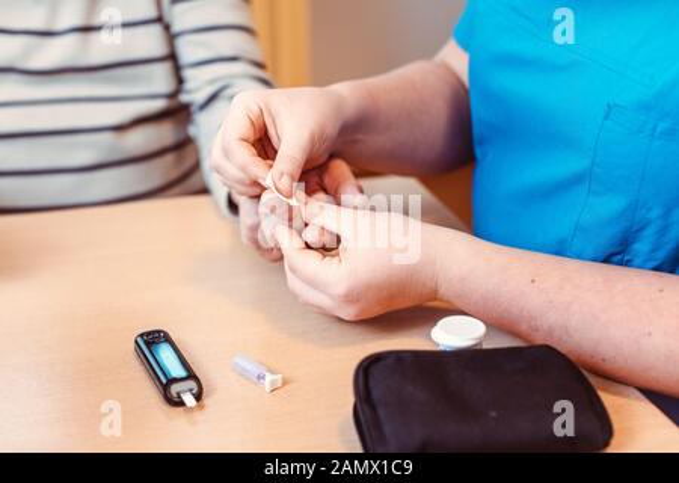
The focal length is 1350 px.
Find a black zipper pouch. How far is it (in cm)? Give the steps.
Position in the image: (477, 403)
Edge pixels: (356, 397), (604, 409)
Size in pixels = sqrt((604 - 356)^2 + (409 - 397)^2) = 248 px
Real size ≈ 16.0 cm
Depth = focal length * real size / size in pixels = 1350 * 16.0 / 248 = 87.1 cm
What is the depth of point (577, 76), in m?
1.076
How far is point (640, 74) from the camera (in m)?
1.023
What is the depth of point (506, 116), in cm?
115.0
